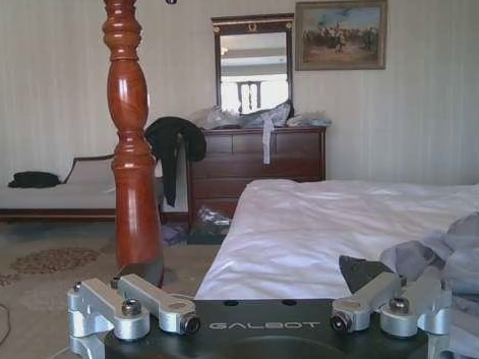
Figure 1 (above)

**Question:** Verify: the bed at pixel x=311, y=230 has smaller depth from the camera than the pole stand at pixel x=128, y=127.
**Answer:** No.

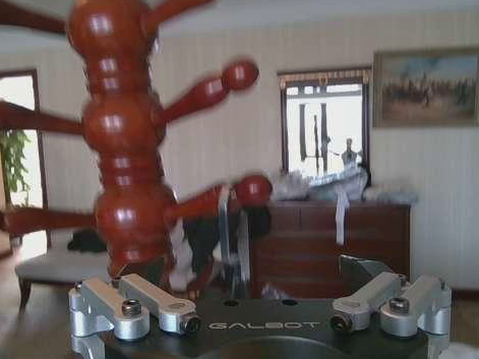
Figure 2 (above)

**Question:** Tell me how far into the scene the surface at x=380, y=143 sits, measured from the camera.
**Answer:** Looks like 329 cm.

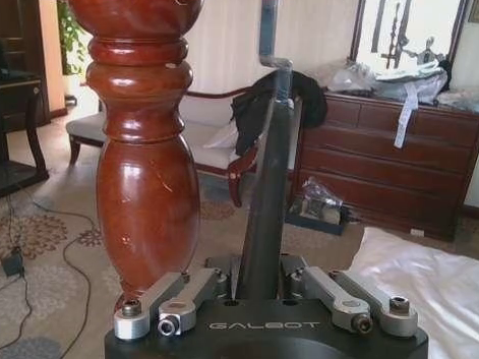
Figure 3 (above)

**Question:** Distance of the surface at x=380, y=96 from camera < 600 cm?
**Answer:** Yes.

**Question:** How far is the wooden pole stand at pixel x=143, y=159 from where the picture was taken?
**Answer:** I'd say 28 cm.

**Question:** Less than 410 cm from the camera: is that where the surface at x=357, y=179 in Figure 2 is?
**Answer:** Yes.

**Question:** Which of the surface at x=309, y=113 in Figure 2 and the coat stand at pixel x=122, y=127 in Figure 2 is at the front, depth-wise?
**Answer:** The closer one is the coat stand at pixel x=122, y=127 in Figure 2.

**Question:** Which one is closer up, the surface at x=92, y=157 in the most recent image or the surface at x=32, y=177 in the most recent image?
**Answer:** The surface at x=32, y=177 in the most recent image is closest.

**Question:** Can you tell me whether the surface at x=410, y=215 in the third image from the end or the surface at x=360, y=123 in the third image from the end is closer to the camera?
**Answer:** The surface at x=410, y=215 in the third image from the end, by the look of it.

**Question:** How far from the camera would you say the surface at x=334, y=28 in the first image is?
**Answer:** Somewhere near 364 cm.

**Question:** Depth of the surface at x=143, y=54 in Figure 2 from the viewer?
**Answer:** Roughly 38 cm.

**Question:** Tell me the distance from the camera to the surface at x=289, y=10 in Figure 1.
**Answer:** About 366 cm from the camera.

